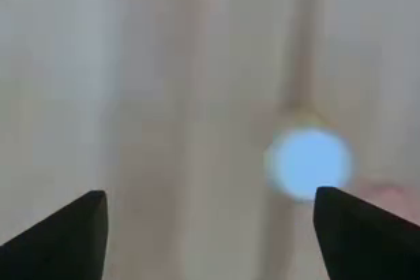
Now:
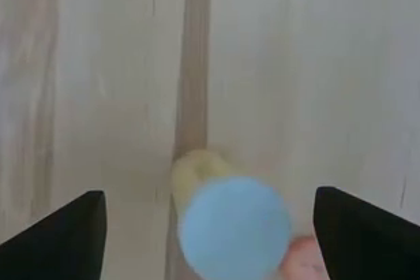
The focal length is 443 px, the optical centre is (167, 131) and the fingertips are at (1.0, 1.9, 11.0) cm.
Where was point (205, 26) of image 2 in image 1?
[314, 14]
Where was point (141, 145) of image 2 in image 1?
[257, 99]
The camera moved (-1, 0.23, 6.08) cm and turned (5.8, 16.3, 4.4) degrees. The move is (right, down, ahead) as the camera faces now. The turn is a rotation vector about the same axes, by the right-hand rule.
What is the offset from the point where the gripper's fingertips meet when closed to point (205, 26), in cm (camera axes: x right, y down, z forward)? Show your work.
In image 1: (314, 14)
Lens distortion: small
Without the rotation = (314, 14) rotated by (-5.8, -16.3, -4.4) degrees = (174, 60)
Disparity in y = 60 - 26 = 34 px
Pixels from centre = 60 - 131 = -71 px
Depth = (focal length * move down - pixels from centre * move ahead) / disparity = (443 * 0.23 - (-71) * 6.08) / 34 = (101.89 - (-431.68)) / 34 = 533.57 / 34 = 15.7 cm
Right of the camera = (x - centre x) * depth / focal length = (205 - 167) * 15.7 / 443 = 1.3 cm
Down from the camera = (y - centre y) * depth / focal length = (26 - 131) * 15.7 / 443 = -3.7 cm
Offset = (right, down, depth) - fingertips = (1.3, -3.7, 15.7) - (1.0, 1.9, 11.0) = (0.3, -5.6, 4.7) cm
If I closed now, would that point be between the fingertips? no
